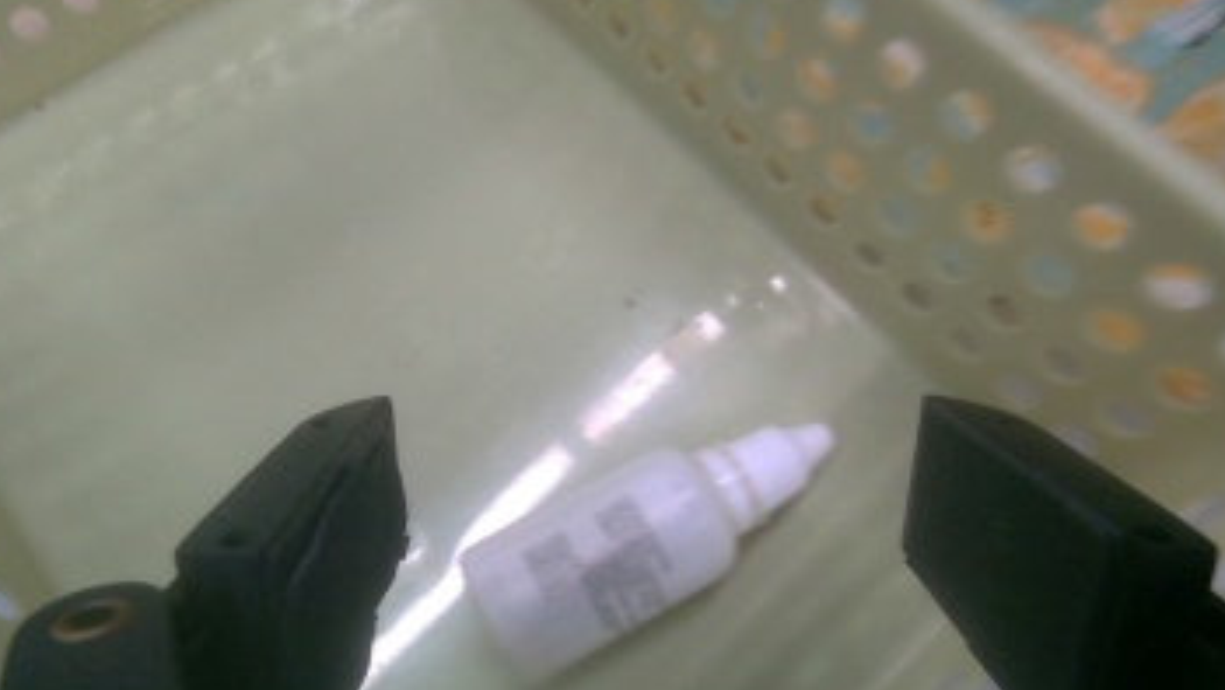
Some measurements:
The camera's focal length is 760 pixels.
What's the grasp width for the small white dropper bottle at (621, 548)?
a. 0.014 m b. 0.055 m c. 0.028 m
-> c.
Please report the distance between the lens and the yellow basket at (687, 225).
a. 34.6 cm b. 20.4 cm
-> b.
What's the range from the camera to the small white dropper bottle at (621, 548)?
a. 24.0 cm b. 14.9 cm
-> b.
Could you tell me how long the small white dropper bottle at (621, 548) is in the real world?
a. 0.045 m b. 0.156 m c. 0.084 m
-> c.
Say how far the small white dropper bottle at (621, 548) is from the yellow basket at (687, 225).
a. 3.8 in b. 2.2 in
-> a.
